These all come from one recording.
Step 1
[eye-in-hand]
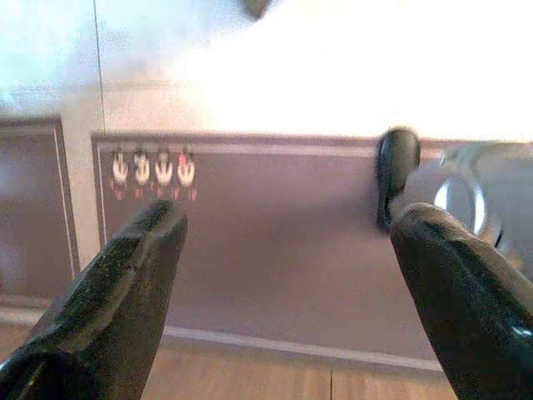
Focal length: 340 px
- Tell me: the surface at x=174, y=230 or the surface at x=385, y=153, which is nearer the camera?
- The surface at x=174, y=230.
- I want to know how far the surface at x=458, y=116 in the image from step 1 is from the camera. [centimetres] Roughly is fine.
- 56cm.
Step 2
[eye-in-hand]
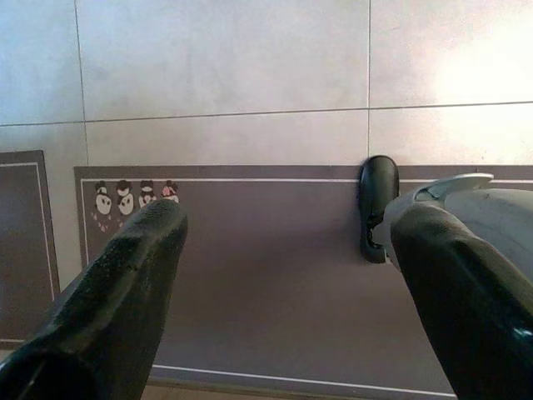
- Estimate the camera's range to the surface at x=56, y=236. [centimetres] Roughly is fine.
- 71cm.
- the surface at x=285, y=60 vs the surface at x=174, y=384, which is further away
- The surface at x=174, y=384.
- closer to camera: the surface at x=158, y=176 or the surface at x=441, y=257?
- The surface at x=441, y=257.
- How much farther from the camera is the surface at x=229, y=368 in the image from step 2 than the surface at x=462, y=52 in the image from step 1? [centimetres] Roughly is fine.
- 15cm.
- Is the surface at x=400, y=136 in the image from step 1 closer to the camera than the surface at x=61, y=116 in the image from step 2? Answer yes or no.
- Yes.
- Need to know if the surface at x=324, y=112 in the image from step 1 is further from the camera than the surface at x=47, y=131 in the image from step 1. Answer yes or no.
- No.
